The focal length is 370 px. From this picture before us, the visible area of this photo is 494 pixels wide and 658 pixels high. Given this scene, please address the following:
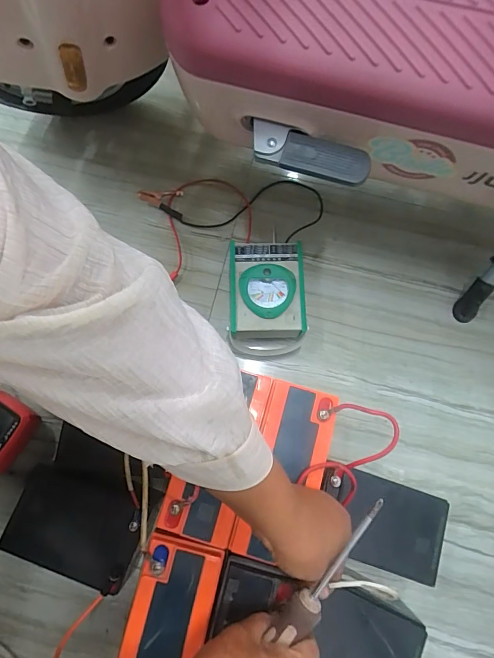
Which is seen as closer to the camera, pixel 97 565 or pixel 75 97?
pixel 97 565

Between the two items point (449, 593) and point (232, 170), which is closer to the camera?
point (449, 593)

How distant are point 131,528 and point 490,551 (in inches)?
19.86

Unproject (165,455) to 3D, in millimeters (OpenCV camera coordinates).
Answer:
(-49, 77, 223)

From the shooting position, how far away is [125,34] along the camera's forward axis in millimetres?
438

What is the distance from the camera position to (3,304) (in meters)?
0.158

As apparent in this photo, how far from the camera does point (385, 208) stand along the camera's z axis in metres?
0.674

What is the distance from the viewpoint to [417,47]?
0.336m

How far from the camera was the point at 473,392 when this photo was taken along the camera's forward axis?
0.587 metres

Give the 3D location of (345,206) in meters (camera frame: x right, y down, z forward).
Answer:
(0.177, -0.222, 0.666)

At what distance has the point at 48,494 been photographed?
45.3cm

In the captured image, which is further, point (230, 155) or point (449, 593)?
point (230, 155)

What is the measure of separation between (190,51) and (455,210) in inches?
21.00

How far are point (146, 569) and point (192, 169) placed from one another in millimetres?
610

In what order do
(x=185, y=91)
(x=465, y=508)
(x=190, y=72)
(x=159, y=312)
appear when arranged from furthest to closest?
(x=465, y=508)
(x=185, y=91)
(x=190, y=72)
(x=159, y=312)

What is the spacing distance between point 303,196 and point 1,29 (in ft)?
1.528

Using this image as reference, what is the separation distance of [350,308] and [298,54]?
0.376 meters

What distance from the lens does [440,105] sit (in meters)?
0.347

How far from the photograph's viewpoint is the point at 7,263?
6.09 inches

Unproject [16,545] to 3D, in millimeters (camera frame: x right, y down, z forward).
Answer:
(-266, 251, 427)

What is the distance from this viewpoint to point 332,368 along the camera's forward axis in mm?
592

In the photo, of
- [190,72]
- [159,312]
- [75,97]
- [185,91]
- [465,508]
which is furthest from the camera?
[465,508]

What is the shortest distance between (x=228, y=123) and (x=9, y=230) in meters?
0.364
